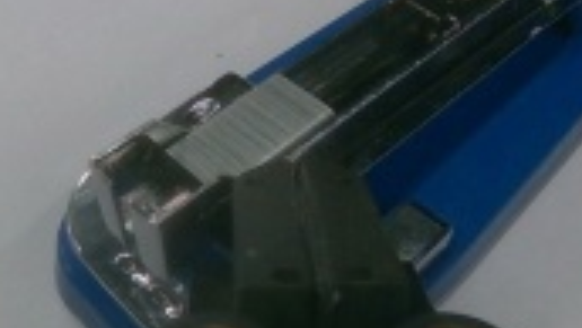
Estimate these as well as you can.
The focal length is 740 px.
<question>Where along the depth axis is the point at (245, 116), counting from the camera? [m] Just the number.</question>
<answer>0.093</answer>
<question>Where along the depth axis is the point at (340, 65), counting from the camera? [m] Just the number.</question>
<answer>0.121</answer>
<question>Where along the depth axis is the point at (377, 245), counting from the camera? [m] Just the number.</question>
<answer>0.081</answer>
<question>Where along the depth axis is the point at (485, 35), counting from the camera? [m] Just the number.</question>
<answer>0.134</answer>
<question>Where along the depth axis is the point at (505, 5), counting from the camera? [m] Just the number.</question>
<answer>0.134</answer>
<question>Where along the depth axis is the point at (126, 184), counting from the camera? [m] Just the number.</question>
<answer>0.085</answer>
